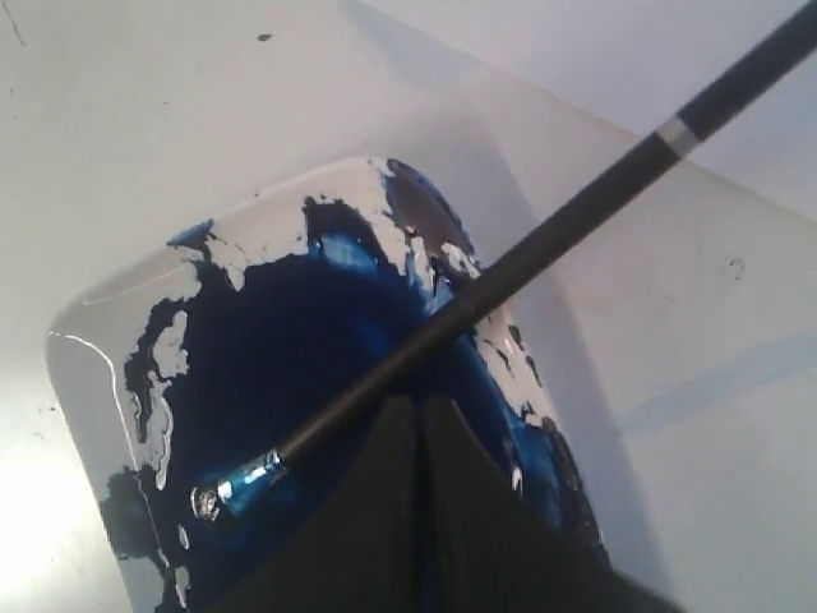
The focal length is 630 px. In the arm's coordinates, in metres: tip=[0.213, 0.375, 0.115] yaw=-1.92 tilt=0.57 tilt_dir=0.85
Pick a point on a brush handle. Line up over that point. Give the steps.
Brush handle: pixel (535, 243)
Spot straight below the gripper: (570, 338)
Offset right in the picture ≈ -0.003 m
Offset up in the picture ≈ 0.035 m
Picture right, in the arm's axes = (cos(yaw), sin(yaw)) = (cos(-1.92), sin(-1.92)) = (-0.342, -0.940)
Picture up, in the arm's axes = (-sin(yaw), cos(yaw)) = (0.940, -0.342)
Move = offset right × picture right + offset up × picture up = -0.003 × (-0.342, -0.940) + 0.035 × (0.940, -0.342) = (0.034, -0.009) m
Goal = tip + move = (0.213, 0.375) + (0.034, -0.009) = (0.247, 0.366) m
Length of the move = √(0.034² + (-0.009)²) = 0.035 m
Lined up before the move (within 0.02 m)? 0.035 ≥ 0.02, so no
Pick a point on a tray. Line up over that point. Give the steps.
Tray: pixel (91, 346)
Spot straight below the gripper: (570, 338)
Offset right in the picture ≈ -0.226 m
Offset up in the picture ≈ -0.032 m
Picture right, in the arm's axes = (cos(yaw), sin(yaw)) = (cos(-1.92), sin(-1.92)) = (-0.342, -0.940)
Picture up, in the arm's axes = (-sin(yaw), cos(yaw)) = (0.940, -0.342)
Move = offset right × picture right + offset up × picture up = -0.226 × (-0.342, -0.940) + (-0.032) × (0.940, -0.342) = (0.047, 0.223) m
Goal = tip + move = (0.213, 0.375) + (0.047, 0.223) = (0.260, 0.598) m
Length of the move = √(0.047² + 0.223²) = 0.228 m
Lined up before the move (within 0.02 m)? 0.228 ≥ 0.02, so no
